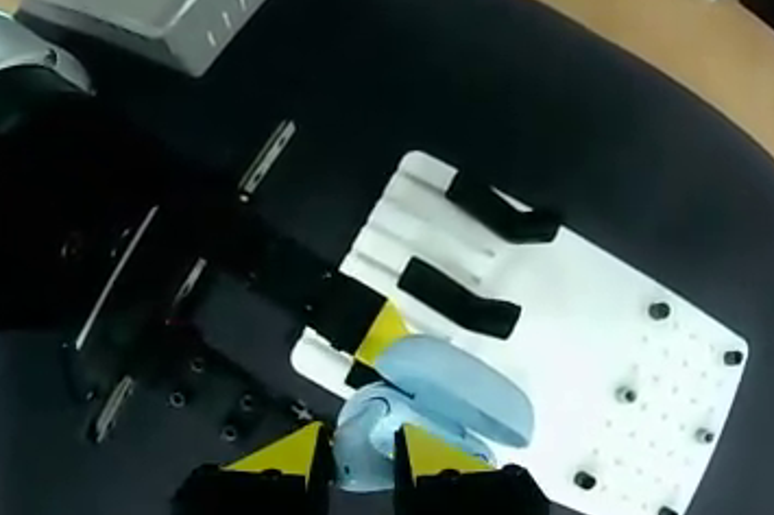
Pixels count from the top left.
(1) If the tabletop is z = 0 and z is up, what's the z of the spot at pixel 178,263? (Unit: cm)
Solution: 14.6 cm
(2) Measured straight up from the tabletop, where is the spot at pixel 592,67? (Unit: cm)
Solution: 0.0 cm
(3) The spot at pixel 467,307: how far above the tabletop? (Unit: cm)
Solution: 2.3 cm
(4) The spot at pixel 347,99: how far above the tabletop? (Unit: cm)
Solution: 0.0 cm
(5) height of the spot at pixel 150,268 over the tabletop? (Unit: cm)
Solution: 15.0 cm
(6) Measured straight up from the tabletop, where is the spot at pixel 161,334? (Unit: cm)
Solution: 14.5 cm
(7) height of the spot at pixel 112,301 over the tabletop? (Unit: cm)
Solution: 15.4 cm
